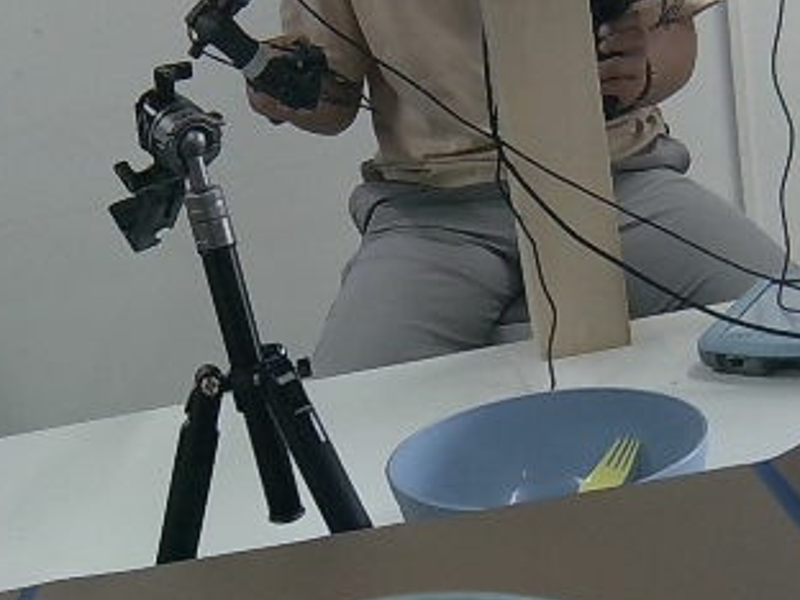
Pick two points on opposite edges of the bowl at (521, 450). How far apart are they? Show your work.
True size ≈ 19.3 cm
Edges: (389, 471), (703, 419)
Size in the image = sqrt((703 - 389)^2 + (471 - 419)^2) = 318 px
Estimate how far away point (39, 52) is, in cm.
229.2
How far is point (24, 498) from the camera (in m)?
1.122
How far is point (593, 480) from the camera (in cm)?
78.0
